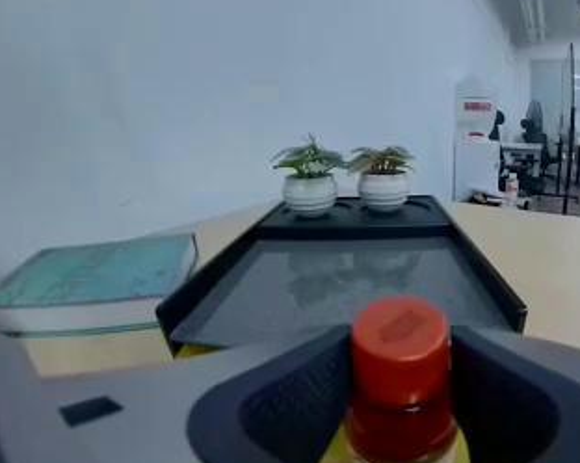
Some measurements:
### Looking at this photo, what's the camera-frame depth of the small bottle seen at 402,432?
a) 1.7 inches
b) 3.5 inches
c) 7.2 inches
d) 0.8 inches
b)

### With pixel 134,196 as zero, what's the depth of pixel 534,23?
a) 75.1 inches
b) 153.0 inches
a)

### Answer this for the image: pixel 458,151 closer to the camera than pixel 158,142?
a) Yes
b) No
b)

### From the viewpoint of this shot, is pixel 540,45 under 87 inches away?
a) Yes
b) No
b)

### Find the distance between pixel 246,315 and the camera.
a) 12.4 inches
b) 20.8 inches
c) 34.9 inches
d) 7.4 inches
d)

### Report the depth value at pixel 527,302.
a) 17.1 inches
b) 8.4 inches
b)

